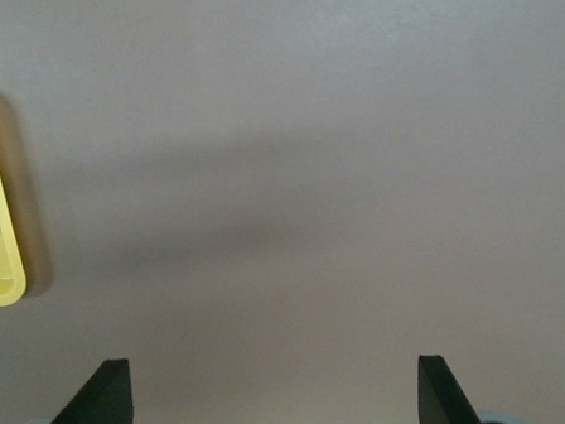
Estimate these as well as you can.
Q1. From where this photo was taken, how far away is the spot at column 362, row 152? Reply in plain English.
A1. 22.1 inches.

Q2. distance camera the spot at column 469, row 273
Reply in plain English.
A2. 23.5 inches from the camera.

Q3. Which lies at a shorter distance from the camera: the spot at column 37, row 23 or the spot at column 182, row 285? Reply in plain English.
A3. The spot at column 37, row 23 is in front.

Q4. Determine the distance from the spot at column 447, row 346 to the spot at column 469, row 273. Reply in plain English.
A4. roughly 4.1 inches

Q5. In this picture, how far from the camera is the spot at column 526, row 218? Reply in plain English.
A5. About 22.5 inches.

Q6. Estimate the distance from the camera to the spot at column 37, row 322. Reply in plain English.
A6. 25.9 inches.

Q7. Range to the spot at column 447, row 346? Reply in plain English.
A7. The camera is 24.8 inches from the spot at column 447, row 346.

